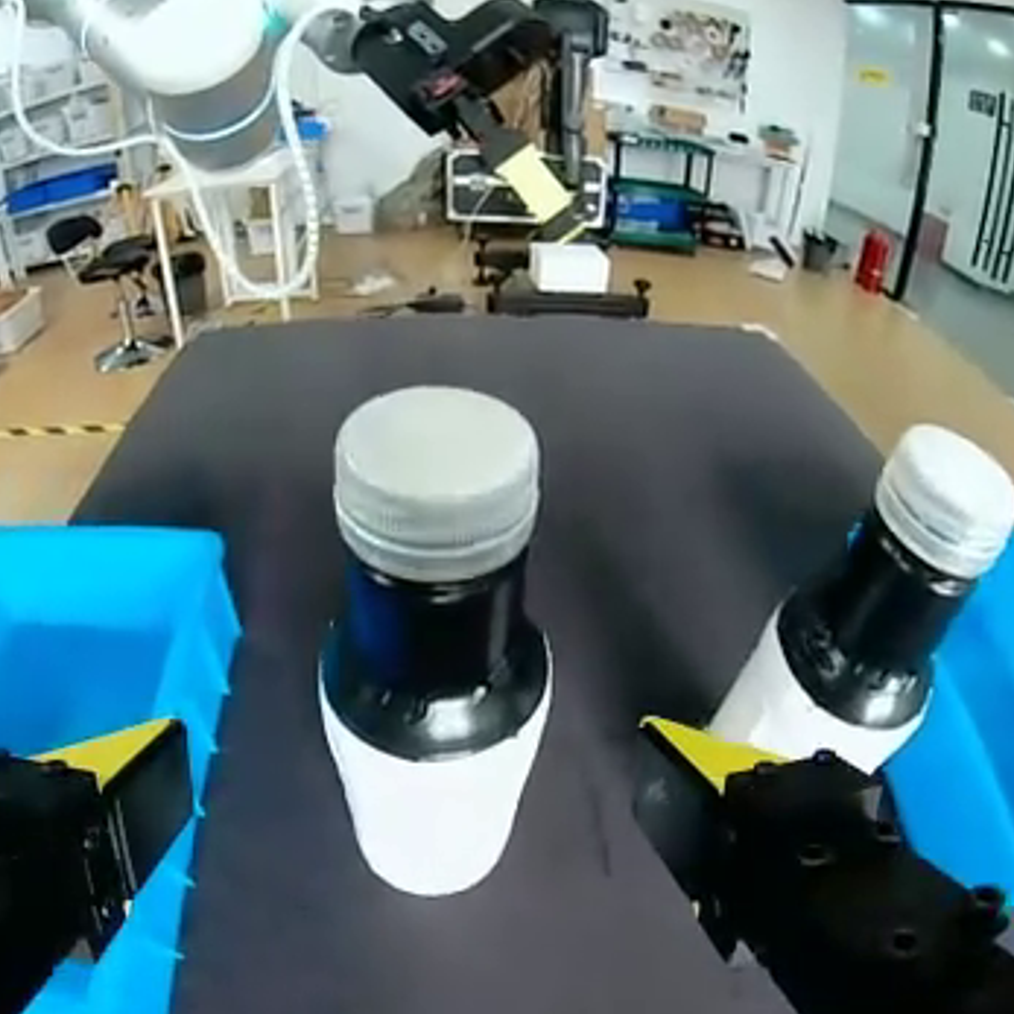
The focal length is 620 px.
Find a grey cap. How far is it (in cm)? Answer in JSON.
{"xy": [436, 460], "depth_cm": 11.2}
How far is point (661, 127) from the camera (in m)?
3.38
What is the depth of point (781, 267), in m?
3.29
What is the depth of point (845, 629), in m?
0.14
